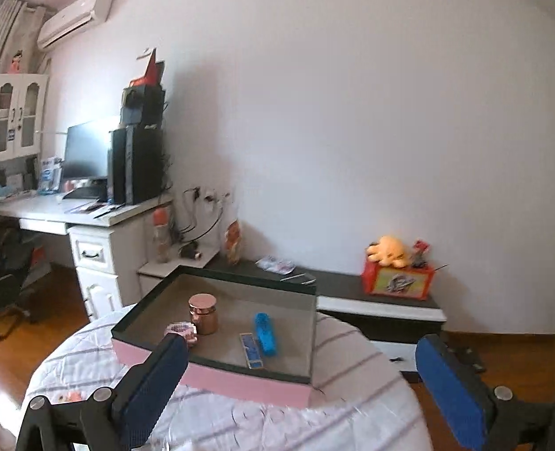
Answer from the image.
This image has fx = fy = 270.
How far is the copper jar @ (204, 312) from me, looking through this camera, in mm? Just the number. 395
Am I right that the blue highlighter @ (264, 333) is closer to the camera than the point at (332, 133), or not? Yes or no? Yes
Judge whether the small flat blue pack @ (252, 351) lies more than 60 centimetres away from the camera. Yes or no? No
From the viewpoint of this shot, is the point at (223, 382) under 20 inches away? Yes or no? Yes
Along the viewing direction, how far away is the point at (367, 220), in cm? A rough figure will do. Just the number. 133
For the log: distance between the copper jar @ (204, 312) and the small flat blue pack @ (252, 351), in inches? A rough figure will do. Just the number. 4
